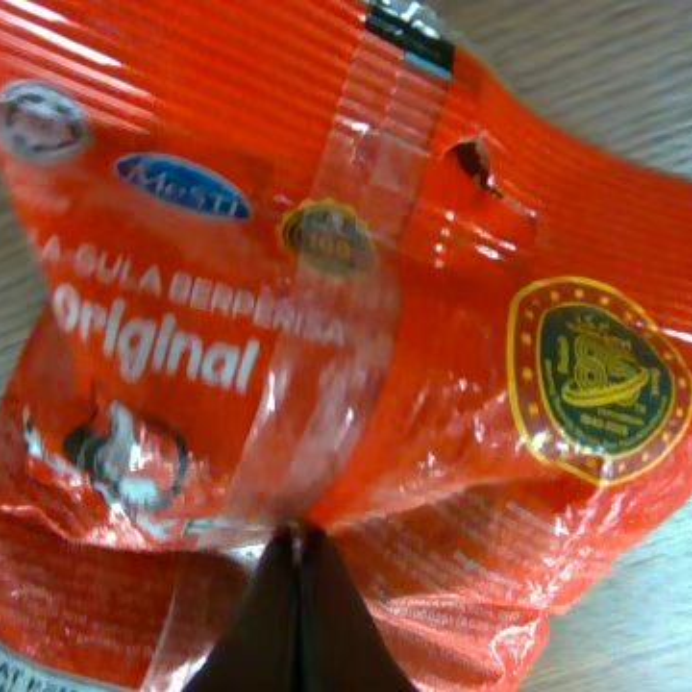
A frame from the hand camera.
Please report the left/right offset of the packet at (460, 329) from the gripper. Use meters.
Close to 0.023 meters to the right.
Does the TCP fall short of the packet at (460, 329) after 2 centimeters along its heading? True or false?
false
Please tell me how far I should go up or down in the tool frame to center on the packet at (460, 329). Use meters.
Go 0.035 meters up.
